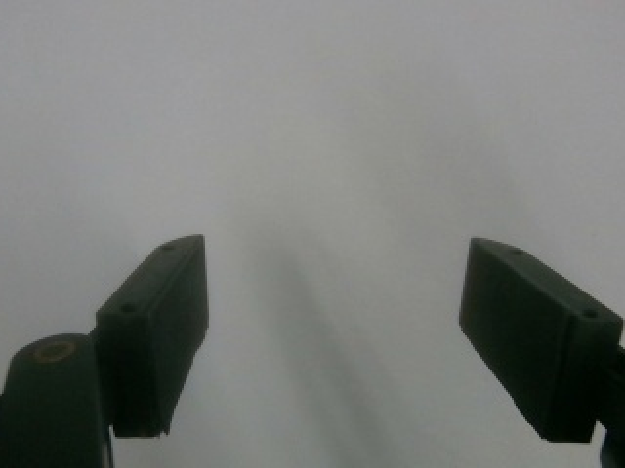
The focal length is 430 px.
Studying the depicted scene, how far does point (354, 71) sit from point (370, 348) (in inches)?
4.83

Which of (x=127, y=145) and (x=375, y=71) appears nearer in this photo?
(x=127, y=145)

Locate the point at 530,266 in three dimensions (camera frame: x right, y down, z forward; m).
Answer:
(0.043, 0.006, 0.085)

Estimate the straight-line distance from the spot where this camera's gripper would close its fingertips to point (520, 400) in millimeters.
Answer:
53

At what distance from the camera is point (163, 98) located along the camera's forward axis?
0.578 feet

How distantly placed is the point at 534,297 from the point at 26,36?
0.207m

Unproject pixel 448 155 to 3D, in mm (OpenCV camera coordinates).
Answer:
(61, -36, 195)

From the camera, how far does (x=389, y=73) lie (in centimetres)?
19.7

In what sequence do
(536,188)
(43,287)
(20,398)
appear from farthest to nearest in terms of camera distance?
(536,188) > (43,287) > (20,398)

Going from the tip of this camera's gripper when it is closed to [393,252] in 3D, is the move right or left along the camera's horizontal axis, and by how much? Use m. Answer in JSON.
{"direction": "right", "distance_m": 0.030}

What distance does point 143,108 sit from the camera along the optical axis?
174mm

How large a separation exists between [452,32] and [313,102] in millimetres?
81

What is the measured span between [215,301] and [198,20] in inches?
4.86

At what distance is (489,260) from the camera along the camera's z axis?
0.299 ft

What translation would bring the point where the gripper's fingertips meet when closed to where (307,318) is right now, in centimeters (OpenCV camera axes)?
(-0.7, 2.8, 5.8)

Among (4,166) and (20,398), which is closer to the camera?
(20,398)

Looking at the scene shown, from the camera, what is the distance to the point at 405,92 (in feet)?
0.645

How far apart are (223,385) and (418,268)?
0.093 m

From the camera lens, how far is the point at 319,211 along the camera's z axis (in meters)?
0.179

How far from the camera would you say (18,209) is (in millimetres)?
158

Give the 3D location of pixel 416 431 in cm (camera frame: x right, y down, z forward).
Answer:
(4.1, 7.9, 17.0)

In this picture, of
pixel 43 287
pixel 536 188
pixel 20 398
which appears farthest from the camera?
pixel 536 188

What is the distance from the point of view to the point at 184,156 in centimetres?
17.3

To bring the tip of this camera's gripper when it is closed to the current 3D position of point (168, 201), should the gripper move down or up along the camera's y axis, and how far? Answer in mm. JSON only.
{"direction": "up", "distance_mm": 19}

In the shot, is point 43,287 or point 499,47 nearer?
point 43,287

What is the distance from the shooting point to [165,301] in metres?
0.073
